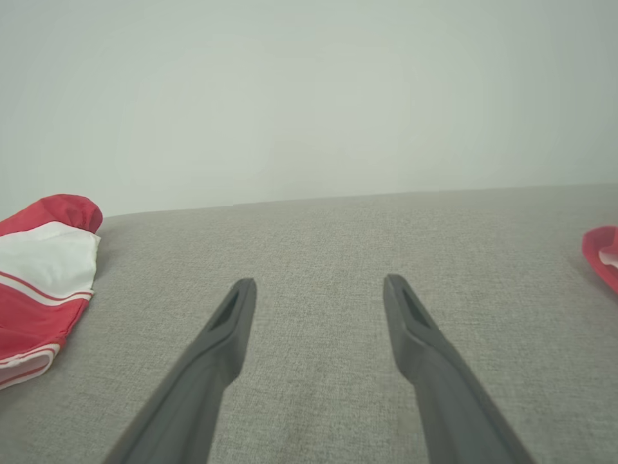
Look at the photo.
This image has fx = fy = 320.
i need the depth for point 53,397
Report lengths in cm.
I'd say 19.6 centimeters.
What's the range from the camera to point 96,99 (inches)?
Depth: 26.3 inches.
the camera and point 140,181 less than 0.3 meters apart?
Nope
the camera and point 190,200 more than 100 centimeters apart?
Nope
